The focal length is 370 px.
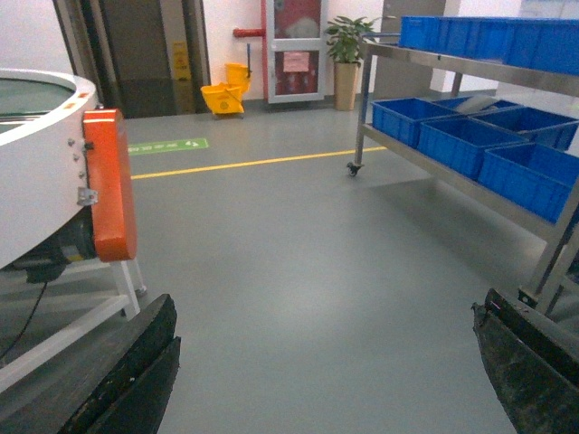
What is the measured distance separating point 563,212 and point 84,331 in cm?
169.5

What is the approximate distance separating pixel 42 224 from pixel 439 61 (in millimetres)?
1739

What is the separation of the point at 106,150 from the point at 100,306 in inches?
22.85

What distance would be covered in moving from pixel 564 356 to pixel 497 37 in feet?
6.203

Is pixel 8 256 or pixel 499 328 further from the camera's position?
pixel 8 256

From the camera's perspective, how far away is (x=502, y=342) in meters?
0.092

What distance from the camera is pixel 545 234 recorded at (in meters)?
1.364

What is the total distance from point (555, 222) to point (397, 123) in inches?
42.53

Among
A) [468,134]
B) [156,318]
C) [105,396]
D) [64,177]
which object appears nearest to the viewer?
[105,396]

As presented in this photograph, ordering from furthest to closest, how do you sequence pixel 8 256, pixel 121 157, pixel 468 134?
pixel 468 134
pixel 121 157
pixel 8 256

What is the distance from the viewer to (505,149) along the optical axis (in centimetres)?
166.7

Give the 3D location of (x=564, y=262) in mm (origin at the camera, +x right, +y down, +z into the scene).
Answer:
(943, 140, 1290)

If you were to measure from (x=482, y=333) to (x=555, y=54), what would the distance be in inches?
61.19

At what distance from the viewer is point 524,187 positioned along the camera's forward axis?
4.823 ft

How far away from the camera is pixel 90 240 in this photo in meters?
1.015

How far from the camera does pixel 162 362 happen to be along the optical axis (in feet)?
0.288

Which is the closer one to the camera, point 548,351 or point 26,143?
point 548,351

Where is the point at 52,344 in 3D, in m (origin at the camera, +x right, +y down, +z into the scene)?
(-0.757, 0.373, 1.117)

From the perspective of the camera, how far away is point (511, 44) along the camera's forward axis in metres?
1.406

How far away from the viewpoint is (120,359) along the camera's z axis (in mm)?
74

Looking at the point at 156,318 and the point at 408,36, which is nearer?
the point at 156,318

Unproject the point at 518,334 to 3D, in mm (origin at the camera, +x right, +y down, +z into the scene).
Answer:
(52, 27, 86)

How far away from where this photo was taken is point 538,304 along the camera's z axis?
1.416 m
